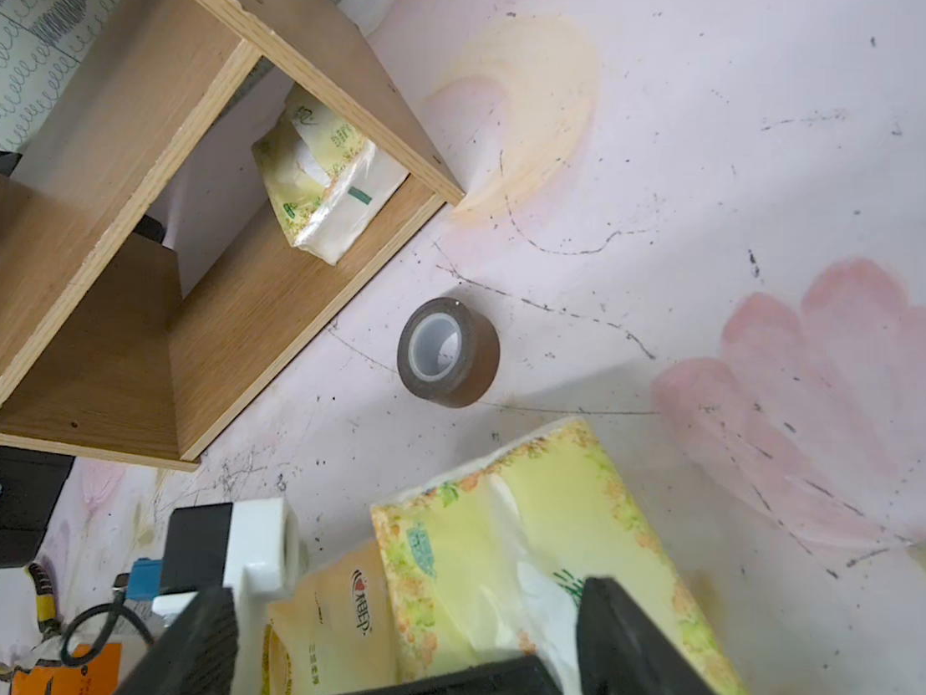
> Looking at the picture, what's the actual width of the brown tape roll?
Approximately 0.06 m
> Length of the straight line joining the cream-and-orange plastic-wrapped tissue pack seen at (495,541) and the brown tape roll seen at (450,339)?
Approximately 0.13 m
